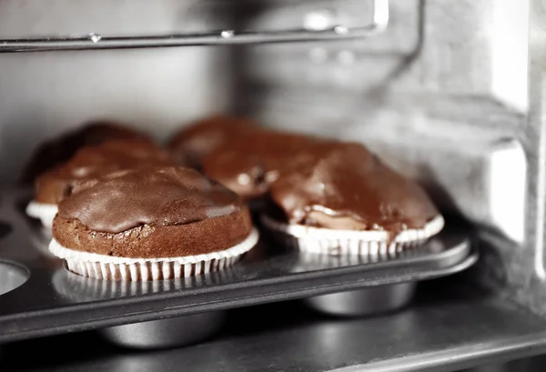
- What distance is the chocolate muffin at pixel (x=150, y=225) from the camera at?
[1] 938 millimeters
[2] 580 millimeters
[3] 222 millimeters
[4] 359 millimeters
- 4
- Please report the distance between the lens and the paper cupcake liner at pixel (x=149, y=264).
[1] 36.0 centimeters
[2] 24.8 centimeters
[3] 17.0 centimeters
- 1
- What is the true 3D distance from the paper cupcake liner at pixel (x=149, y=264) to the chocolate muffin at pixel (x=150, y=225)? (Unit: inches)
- 0.5 inches.
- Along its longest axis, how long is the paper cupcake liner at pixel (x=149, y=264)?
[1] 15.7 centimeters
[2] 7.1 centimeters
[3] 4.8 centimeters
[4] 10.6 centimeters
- 2
